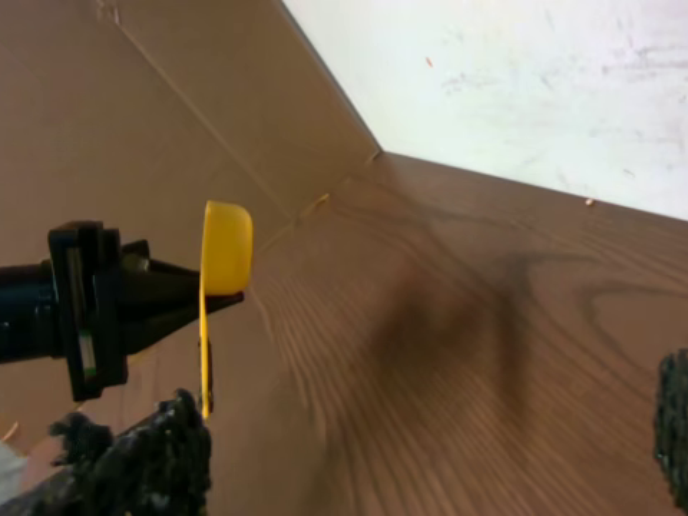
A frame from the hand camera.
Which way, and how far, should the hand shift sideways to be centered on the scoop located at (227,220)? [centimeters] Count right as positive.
-12.0
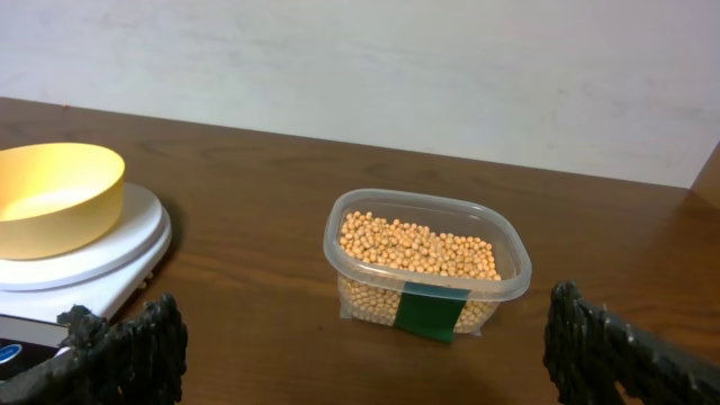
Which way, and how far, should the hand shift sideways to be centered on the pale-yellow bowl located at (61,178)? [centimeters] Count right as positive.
-26.5
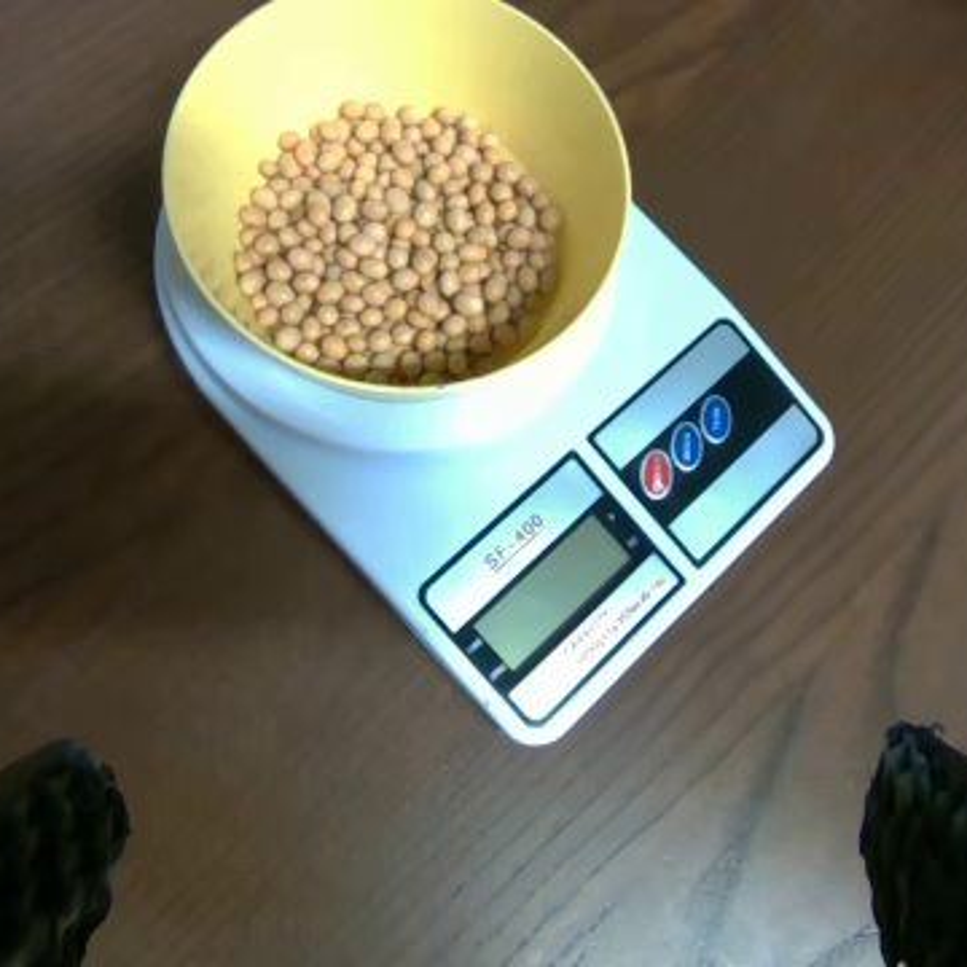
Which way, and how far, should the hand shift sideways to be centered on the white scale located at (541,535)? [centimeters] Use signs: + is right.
+1.4
